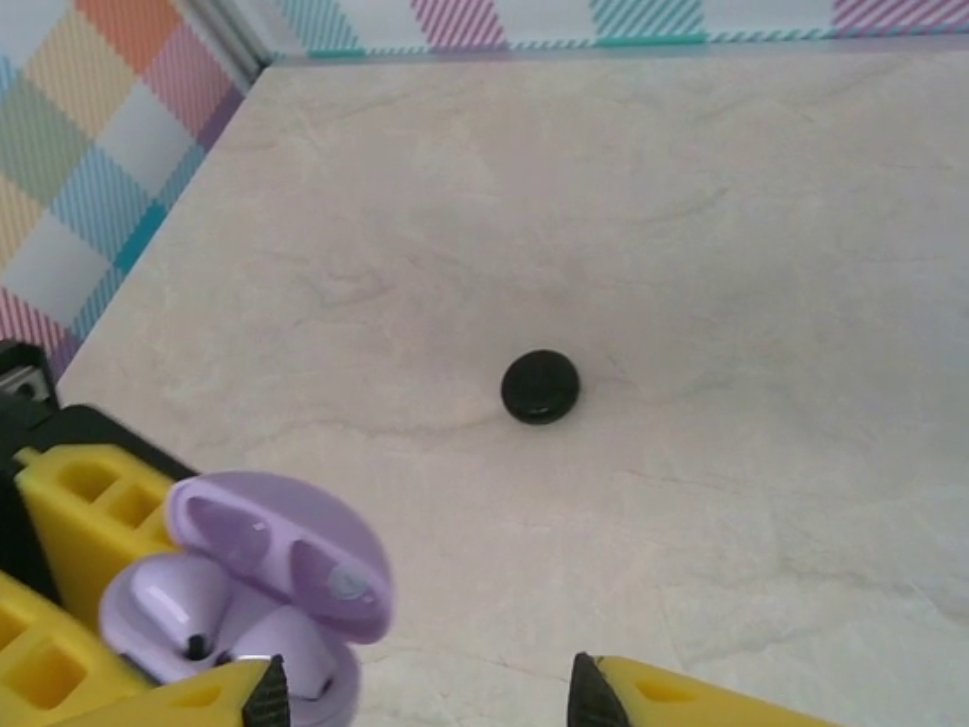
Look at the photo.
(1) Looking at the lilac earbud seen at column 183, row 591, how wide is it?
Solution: Approx. 17 mm
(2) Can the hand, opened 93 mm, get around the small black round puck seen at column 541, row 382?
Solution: Yes
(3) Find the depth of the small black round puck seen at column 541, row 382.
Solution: Approx. 432 mm
